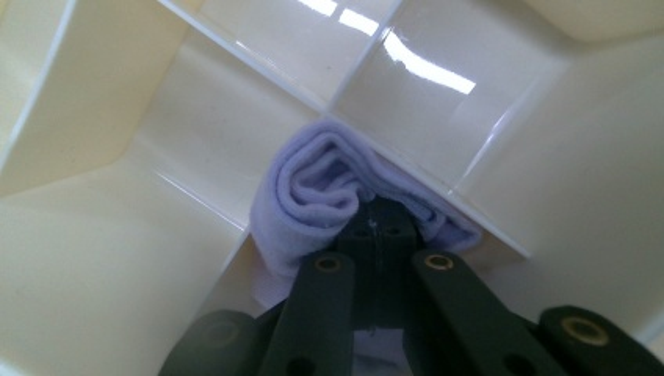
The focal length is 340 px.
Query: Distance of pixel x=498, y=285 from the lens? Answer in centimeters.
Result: Along the camera's viewing axis, pixel x=498, y=285 is 7.9cm out.
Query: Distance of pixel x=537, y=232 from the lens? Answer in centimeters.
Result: Along the camera's viewing axis, pixel x=537, y=232 is 8.1cm out.
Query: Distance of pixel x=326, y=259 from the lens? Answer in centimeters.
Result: Along the camera's viewing axis, pixel x=326, y=259 is 7.2cm out.
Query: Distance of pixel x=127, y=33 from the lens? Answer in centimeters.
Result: Along the camera's viewing axis, pixel x=127, y=33 is 8.8cm out.
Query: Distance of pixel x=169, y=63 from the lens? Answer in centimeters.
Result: Along the camera's viewing axis, pixel x=169, y=63 is 11.7cm out.
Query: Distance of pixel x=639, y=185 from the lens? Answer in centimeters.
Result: Along the camera's viewing axis, pixel x=639, y=185 is 6.4cm out.
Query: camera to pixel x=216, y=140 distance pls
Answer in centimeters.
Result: The depth at pixel x=216, y=140 is 12.3cm.
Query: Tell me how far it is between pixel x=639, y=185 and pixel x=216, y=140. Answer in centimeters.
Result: The actual distance between pixel x=639, y=185 and pixel x=216, y=140 is close to 11.7cm.
